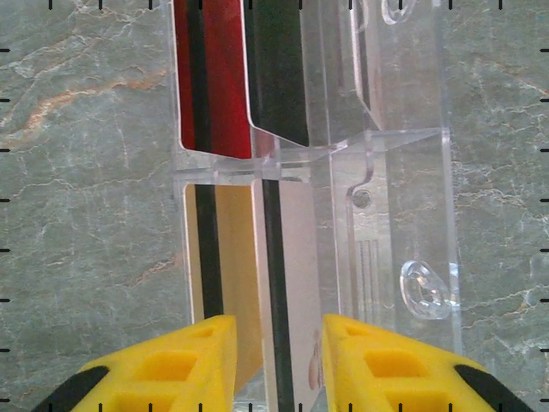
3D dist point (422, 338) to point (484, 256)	5.9 centimetres
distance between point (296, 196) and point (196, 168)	8.2 centimetres
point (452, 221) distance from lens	19.0 centimetres
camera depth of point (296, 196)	12.6 centimetres
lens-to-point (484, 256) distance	19.1 centimetres
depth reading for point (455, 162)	19.1 centimetres
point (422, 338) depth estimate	18.9 centimetres
